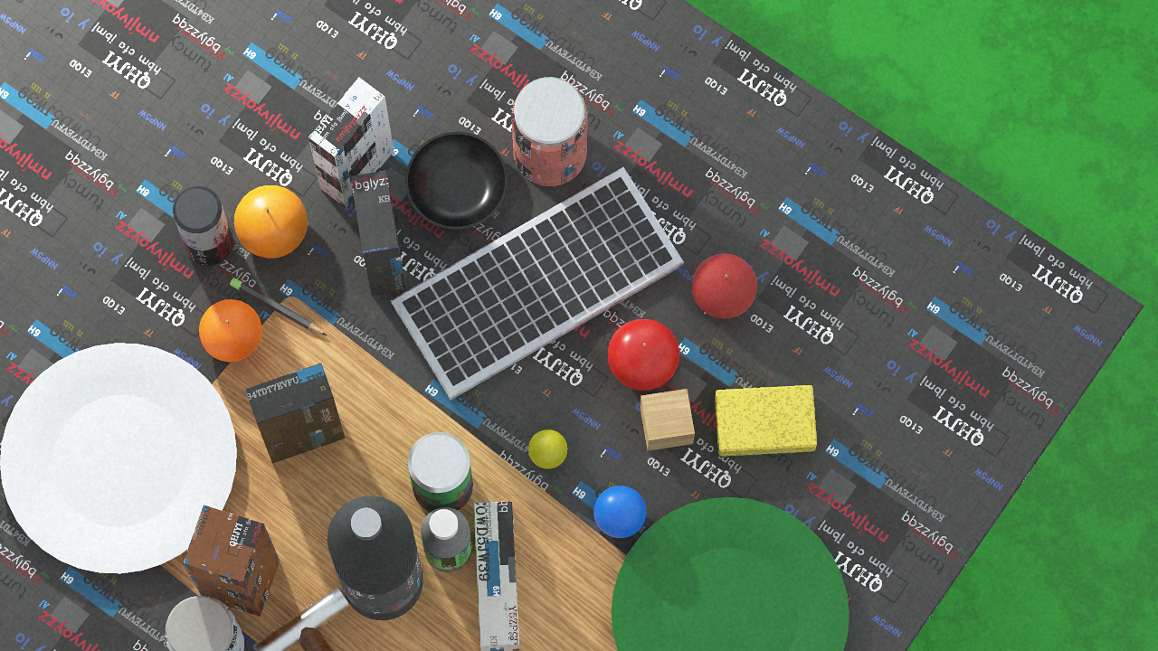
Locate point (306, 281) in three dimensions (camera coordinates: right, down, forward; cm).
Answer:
(-30.3, -4.9, 371.4)

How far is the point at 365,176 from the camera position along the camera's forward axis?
3.57 m

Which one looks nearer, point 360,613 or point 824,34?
point 360,613

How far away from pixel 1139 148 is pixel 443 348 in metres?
1.34

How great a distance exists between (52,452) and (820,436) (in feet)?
2.76

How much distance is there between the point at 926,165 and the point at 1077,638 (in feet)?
3.10

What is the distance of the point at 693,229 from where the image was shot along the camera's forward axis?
12.242ft

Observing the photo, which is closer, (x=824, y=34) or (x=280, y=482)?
(x=280, y=482)

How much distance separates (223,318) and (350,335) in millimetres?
149

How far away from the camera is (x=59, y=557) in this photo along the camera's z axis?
3612 millimetres

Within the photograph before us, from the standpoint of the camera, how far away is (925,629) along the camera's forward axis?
4.44m

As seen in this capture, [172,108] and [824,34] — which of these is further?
[824,34]

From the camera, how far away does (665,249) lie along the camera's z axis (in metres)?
3.71

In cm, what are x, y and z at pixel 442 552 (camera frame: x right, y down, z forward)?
(-14.4, 24.0, 353.4)

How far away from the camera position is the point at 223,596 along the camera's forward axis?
11.672 feet

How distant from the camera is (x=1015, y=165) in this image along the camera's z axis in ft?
15.11

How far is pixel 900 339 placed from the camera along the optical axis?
3.70 m
